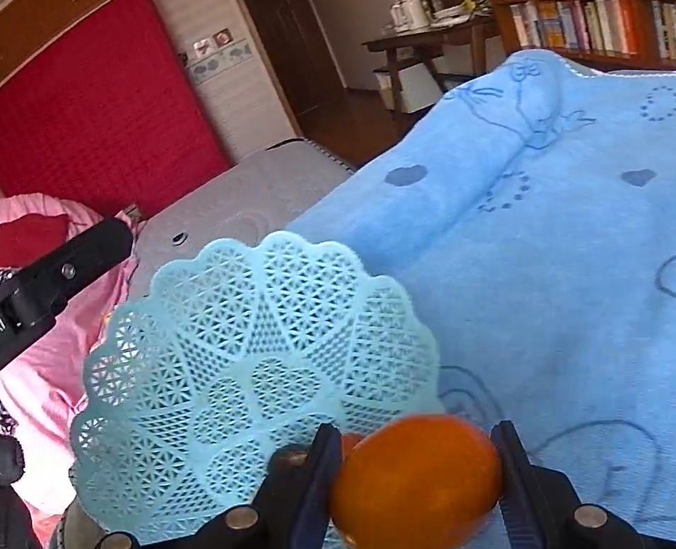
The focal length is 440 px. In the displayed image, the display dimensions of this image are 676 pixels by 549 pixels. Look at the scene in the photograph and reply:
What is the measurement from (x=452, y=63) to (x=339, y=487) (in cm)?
318.1

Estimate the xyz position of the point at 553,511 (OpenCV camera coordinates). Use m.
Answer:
(0.039, 0.044, 0.066)

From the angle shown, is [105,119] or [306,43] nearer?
[105,119]

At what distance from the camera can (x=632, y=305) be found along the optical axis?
8.72 inches

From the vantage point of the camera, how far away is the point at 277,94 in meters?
3.456

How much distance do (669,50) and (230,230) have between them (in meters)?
1.671

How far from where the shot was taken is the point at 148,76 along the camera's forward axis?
2.816m

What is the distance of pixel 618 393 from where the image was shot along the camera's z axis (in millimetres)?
186

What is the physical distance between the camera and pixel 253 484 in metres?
0.233

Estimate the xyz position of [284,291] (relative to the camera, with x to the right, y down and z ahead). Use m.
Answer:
(-0.034, 0.010, 0.279)

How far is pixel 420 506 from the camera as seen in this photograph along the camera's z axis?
82 millimetres

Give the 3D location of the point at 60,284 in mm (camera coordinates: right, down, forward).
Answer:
(-96, 1, 129)

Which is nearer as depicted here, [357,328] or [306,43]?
[357,328]

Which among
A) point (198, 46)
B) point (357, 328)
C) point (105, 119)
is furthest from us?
point (198, 46)

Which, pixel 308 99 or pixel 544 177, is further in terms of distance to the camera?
pixel 308 99

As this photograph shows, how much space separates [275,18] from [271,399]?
5.805 m

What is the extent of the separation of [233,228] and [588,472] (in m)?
1.570

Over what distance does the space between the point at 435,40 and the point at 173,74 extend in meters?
1.997

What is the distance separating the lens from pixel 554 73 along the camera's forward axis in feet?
1.417

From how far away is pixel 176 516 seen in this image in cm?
22.0

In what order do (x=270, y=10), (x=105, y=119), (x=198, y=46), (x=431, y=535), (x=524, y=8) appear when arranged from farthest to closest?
(x=270, y=10) > (x=198, y=46) > (x=105, y=119) > (x=524, y=8) > (x=431, y=535)

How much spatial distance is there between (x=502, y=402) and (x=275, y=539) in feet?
0.596

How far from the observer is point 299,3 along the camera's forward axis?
195.30 inches
